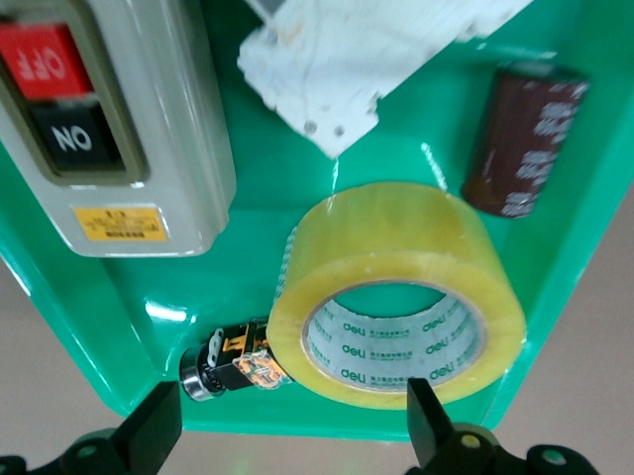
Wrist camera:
Camera distance of the green tray at column 69, row 297 in inches? Answer: about 8.0 inches
Camera distance of the grey switch box at column 104, row 129 in inches? Answer: about 4.4 inches
Camera distance of the tape at column 397, row 297 in inches? Answer: about 8.7 inches
Camera distance of point column 580, row 333 in inches? Answer: about 9.0 inches
Camera distance of point column 491, row 175 in inches? Answer: about 5.6 inches
Camera distance of point column 108, row 267 in inches? Answer: about 8.6 inches
